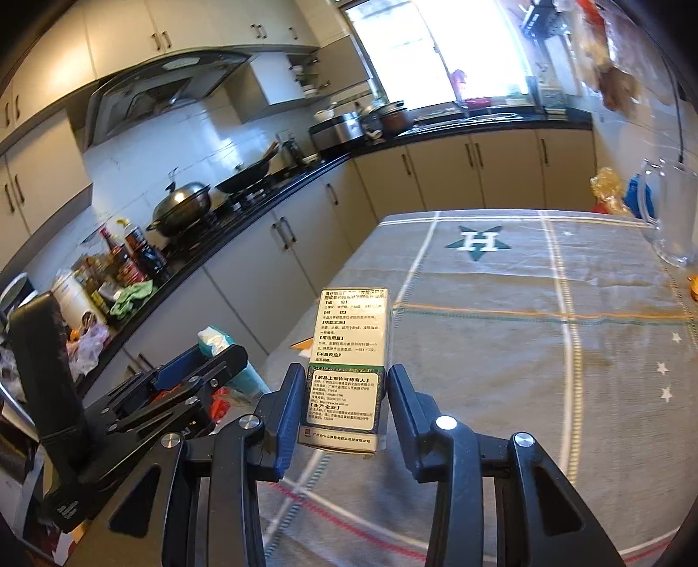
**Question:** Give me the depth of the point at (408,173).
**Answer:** 139.5 cm

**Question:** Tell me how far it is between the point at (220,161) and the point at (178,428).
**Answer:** 167.1 cm

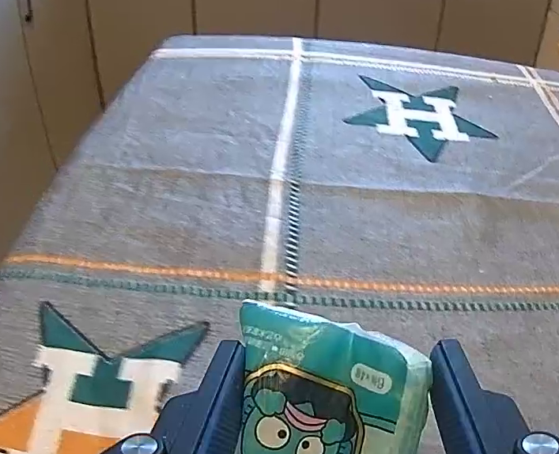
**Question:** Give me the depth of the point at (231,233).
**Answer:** 23.0 cm

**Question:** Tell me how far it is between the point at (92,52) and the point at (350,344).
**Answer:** 158.4 cm

